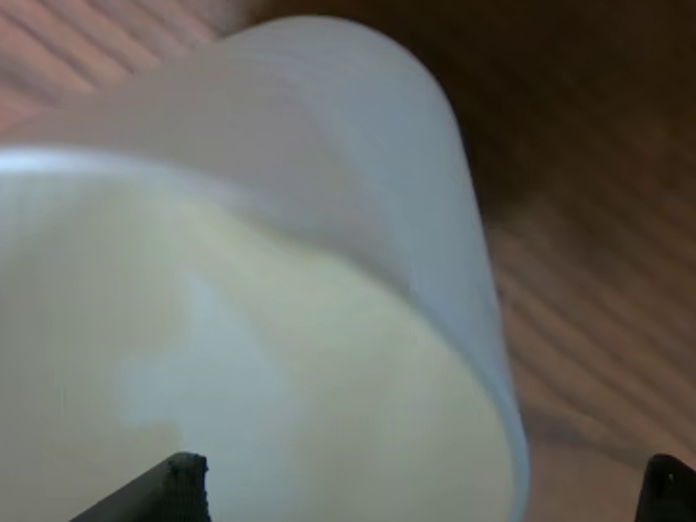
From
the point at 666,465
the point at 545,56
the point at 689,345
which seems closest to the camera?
the point at 666,465

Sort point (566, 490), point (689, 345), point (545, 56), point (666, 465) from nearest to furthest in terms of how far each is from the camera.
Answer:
point (666, 465), point (545, 56), point (689, 345), point (566, 490)

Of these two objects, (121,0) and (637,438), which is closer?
(121,0)

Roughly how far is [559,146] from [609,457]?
90 mm

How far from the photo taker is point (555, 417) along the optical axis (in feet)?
0.533

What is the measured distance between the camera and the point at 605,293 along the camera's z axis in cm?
14.7

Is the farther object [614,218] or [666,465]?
[614,218]

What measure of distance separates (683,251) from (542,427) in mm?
60

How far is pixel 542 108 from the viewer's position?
0.434ft

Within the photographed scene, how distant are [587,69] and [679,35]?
0.065 feet

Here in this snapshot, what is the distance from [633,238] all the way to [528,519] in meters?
0.090

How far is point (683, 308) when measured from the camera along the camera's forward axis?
0.146 meters

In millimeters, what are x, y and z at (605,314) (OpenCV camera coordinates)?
(64, 13, 149)

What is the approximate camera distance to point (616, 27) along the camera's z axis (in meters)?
0.124

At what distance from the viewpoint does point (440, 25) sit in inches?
5.07

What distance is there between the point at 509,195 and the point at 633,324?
0.047 meters

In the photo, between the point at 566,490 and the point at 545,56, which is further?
the point at 566,490

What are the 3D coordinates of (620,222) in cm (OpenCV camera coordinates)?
(6.4, -0.9, 14.0)

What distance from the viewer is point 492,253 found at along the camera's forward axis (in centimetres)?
14.7

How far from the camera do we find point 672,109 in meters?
0.128

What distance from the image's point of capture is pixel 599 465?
16.6cm

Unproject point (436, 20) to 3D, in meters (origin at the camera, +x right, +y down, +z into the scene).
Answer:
(0.019, -0.050, 0.128)

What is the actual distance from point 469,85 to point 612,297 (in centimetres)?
6.3
